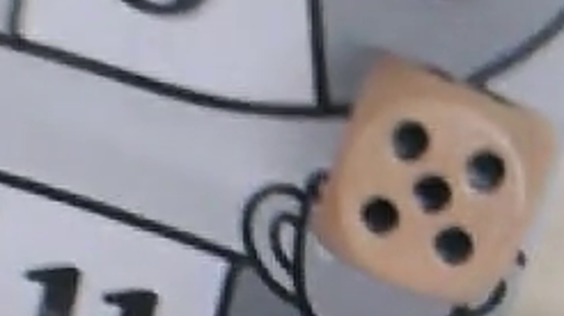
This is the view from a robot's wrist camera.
Let's figure out how wide the die is.
A: 9 mm B: 29 mm C: 16 mm D: 53 mm
=> B
